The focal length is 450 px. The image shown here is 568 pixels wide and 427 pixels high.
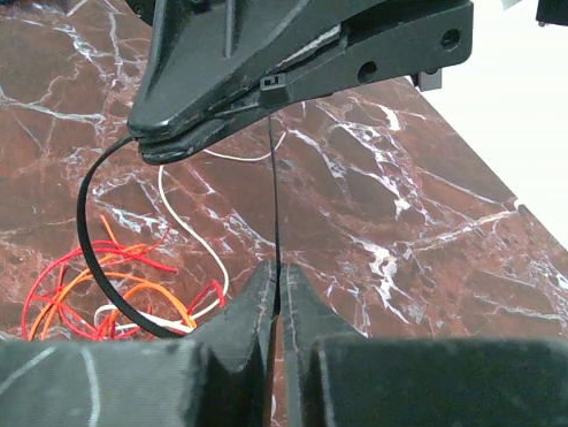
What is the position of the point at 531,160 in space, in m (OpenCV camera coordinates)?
(0.336, -0.072, 0.608)

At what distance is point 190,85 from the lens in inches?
4.71

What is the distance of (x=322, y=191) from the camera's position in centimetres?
45.5

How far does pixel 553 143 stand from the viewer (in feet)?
1.91

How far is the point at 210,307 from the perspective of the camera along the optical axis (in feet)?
1.02

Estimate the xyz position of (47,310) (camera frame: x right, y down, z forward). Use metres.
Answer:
(-0.143, 0.058, 0.269)

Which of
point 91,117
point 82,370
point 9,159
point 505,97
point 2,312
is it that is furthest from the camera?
point 505,97

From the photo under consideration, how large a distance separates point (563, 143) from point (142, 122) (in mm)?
609

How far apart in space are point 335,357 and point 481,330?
408 mm

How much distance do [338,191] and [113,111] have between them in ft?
0.77

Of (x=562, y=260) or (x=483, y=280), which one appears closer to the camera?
(x=483, y=280)

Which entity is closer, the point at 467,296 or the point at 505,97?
the point at 467,296

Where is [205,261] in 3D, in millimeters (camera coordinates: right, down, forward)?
(-59, 36, 339)

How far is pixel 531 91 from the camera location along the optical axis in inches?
24.00

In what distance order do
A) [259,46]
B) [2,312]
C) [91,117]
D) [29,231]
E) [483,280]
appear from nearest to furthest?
1. [259,46]
2. [2,312]
3. [29,231]
4. [91,117]
5. [483,280]

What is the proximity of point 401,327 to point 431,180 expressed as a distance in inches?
9.70

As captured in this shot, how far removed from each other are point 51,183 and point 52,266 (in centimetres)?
7.9

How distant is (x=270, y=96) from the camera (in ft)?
0.42

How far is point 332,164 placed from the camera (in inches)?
19.65

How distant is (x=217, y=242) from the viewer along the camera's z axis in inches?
14.06

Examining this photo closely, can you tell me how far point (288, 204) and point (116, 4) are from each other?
382mm

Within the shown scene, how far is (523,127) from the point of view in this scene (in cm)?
61.9

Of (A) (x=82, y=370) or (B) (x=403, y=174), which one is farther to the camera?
(B) (x=403, y=174)
